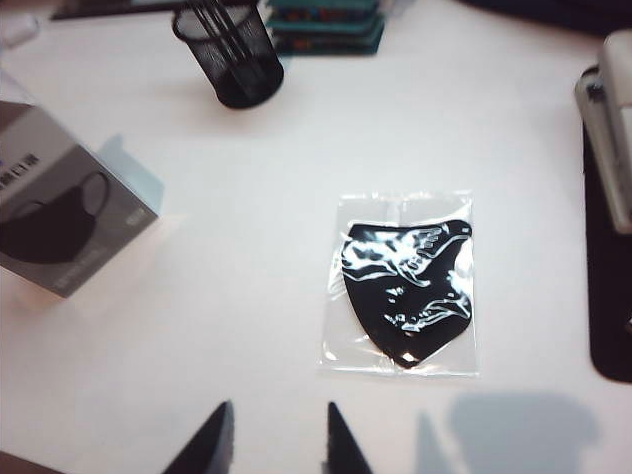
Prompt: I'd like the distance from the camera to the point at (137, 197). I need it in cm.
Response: 44.3 cm.

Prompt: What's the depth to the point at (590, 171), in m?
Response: 0.375 m, roughly.

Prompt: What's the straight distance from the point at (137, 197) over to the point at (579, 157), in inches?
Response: Approximately 15.8 in.

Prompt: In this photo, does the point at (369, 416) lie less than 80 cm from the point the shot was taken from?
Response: yes

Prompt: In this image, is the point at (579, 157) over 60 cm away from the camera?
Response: no

